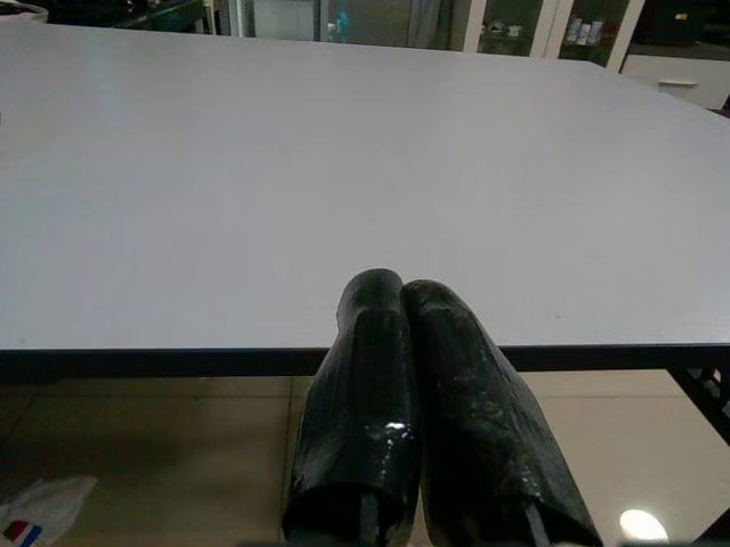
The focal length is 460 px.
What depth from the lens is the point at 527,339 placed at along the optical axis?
196mm

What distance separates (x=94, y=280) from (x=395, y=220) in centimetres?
15.5

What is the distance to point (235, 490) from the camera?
84.6 centimetres

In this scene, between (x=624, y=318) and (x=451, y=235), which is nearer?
(x=624, y=318)

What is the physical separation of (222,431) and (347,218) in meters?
0.829

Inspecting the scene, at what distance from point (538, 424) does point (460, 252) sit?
0.619 feet

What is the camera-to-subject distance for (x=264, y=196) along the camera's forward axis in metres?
0.278

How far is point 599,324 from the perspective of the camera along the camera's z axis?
207mm

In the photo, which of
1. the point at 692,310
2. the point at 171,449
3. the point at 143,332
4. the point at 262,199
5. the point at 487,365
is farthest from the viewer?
the point at 171,449

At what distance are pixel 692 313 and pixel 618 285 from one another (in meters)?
0.033

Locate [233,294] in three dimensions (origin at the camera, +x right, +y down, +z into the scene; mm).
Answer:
(-58, 10, 202)

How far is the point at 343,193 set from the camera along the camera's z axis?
291mm

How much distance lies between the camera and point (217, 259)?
0.223 meters

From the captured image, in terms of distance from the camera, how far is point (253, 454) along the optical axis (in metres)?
0.907

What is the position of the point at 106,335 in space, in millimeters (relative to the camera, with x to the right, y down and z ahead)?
(-100, 25, 178)

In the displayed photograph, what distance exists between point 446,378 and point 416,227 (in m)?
0.205

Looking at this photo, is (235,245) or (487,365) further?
(235,245)

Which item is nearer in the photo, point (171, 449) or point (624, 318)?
point (624, 318)

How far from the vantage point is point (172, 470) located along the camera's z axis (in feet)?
2.865

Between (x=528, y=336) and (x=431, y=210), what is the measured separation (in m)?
0.113

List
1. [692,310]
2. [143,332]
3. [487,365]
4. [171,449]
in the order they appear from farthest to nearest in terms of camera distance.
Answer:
[171,449] > [692,310] > [143,332] > [487,365]

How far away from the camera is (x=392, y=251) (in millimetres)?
241

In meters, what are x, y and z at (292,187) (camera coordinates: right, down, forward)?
(-0.047, -0.053, 0.292)
